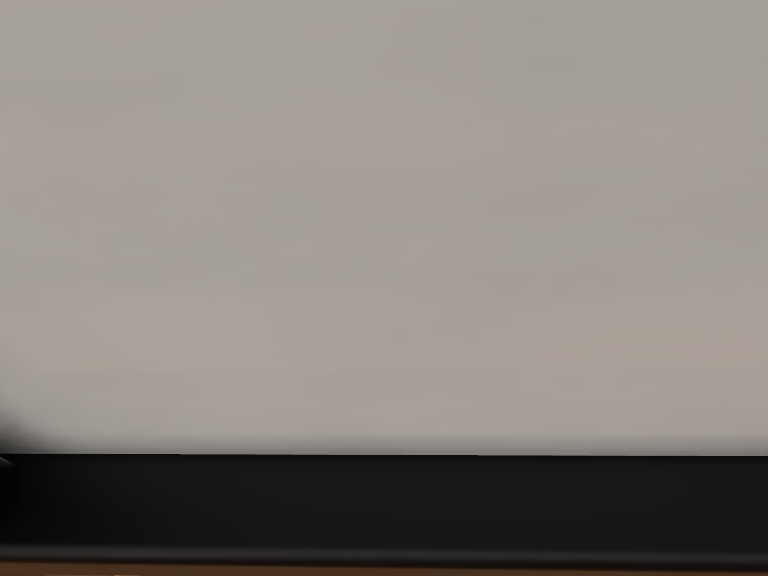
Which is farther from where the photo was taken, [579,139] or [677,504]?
[677,504]

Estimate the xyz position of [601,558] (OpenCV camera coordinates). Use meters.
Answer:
(0.115, 0.143, 0.310)

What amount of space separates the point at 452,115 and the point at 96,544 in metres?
0.317

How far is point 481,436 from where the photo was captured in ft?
1.040

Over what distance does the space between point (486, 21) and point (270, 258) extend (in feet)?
0.326

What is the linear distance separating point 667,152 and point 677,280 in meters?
0.061

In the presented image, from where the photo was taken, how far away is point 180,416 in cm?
30.1

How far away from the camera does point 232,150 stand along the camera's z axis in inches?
5.86

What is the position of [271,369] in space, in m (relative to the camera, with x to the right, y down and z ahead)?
(-0.049, 0.035, 0.254)

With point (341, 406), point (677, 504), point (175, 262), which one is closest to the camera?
point (175, 262)

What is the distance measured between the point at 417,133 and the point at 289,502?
256mm

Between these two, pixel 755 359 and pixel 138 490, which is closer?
pixel 755 359

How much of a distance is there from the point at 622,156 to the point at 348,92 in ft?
0.232

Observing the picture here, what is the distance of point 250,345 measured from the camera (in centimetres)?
23.6

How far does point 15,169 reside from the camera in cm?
15.6

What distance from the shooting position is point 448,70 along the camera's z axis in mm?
128

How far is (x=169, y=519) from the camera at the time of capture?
0.331 meters

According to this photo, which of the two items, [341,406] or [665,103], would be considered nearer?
[665,103]

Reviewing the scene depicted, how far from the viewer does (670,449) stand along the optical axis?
0.328 meters

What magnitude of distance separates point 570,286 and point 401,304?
5.8cm

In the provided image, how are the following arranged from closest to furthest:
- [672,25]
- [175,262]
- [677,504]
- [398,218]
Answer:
[672,25], [398,218], [175,262], [677,504]

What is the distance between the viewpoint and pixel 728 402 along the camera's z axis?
0.273m

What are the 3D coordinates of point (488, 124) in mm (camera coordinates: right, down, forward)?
(25, -39, 140)
